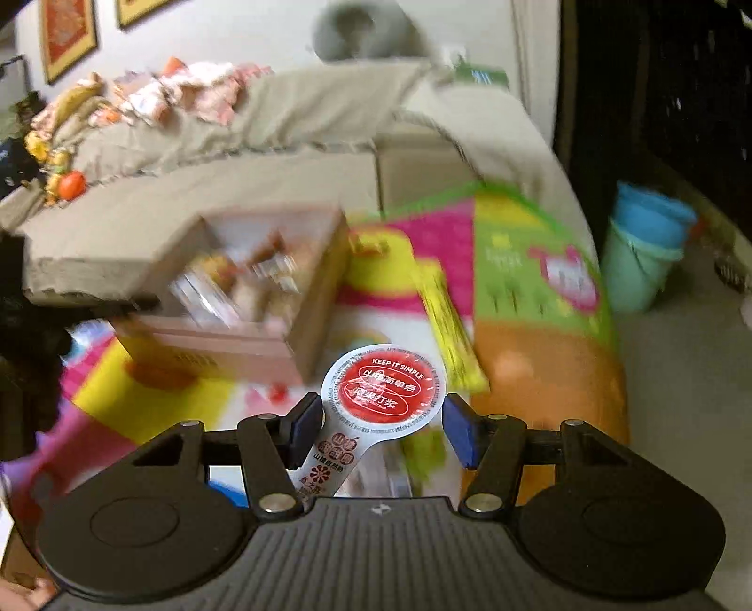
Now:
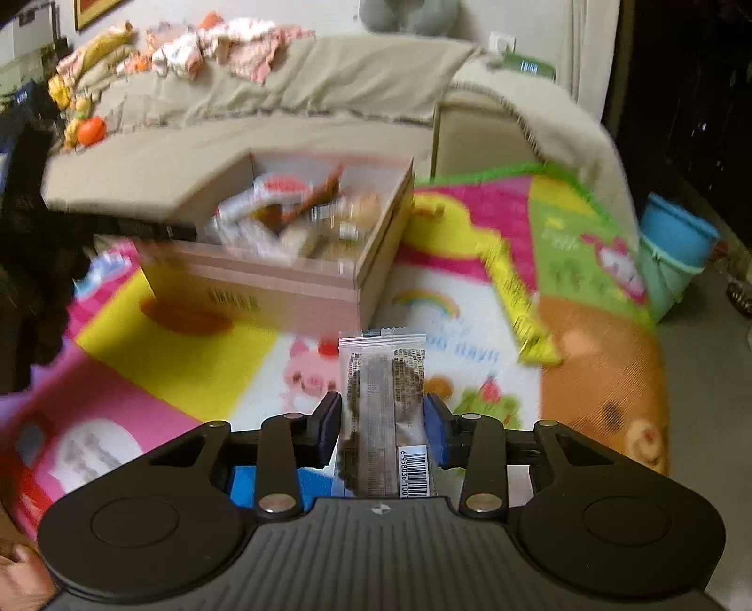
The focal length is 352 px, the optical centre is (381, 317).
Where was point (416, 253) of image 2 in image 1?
[356, 293]
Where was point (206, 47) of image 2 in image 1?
[170, 95]
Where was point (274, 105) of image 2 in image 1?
[241, 146]
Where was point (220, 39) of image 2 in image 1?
[182, 86]
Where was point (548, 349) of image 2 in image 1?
[475, 378]
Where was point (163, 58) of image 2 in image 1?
[132, 108]
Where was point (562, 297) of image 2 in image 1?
[498, 319]
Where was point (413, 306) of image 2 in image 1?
[350, 347]
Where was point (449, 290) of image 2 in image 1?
[384, 327]
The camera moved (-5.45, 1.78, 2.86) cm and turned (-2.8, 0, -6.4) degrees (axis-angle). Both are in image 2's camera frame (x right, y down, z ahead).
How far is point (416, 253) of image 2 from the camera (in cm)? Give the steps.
Match in image 1: (356, 293)
Lens distortion: small
With the camera's turn undone = (356, 293) rotated by (2.8, 0, 6.4) degrees = (360, 273)
Parallax in x = 360 - 416 = -56 px
Pixels from centre = 360 - 381 = -21 px
Depth = (focal length * move right - pixels from centre * move ahead) / parallax = (352 * (-5.45) - (-21) * 2.86) / (-56) = (-1918.4 - (-60.06)) / (-56) = -1858.34 / (-56) = 33.2 cm
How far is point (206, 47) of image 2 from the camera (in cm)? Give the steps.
Match in image 1: (170, 95)
Lens distortion: too large to triangulate
Depth by eye: about 85.4 cm
